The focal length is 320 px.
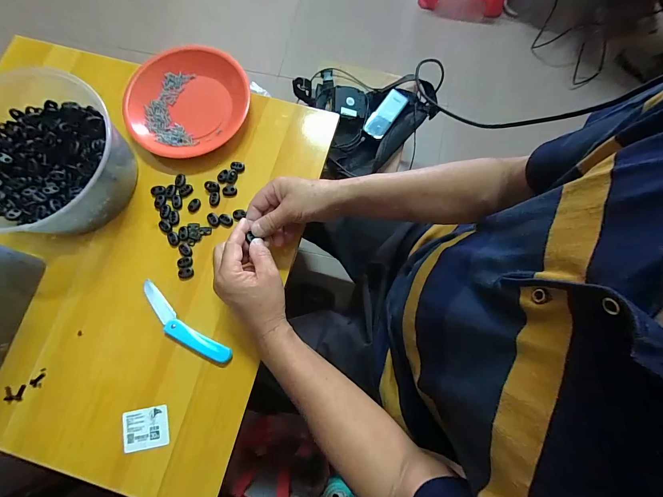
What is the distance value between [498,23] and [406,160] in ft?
2.449

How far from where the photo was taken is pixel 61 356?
441mm

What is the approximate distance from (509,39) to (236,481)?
68.45 inches

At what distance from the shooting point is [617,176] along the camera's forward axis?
219mm

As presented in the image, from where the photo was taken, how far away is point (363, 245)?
0.572 m

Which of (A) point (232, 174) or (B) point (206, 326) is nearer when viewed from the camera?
(B) point (206, 326)

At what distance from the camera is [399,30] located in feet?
4.250

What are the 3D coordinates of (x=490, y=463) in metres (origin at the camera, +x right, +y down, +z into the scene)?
(0.111, 0.151, 0.221)

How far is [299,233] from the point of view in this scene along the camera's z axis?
0.427 meters

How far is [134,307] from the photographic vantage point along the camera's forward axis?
18.01 inches

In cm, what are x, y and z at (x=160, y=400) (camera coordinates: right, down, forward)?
(-23.3, 20.6, 43.0)

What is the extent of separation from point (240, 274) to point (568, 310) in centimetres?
30.2

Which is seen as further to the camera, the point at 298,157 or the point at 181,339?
the point at 298,157

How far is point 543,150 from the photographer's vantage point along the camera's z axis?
33.2 cm

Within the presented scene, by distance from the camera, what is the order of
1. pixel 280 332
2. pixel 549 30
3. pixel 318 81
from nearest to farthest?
pixel 280 332 → pixel 318 81 → pixel 549 30

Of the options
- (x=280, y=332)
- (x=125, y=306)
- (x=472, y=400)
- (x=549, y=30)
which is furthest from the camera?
(x=549, y=30)

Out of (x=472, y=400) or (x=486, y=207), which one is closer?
(x=472, y=400)

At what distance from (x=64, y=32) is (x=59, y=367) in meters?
1.499

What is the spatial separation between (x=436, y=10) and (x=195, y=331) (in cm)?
143.6

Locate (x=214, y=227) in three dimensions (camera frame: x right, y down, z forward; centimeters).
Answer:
(-17.6, -3.2, 47.6)

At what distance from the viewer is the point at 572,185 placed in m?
0.255

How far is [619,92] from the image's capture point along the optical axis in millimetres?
1102

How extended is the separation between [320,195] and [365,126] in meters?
0.446
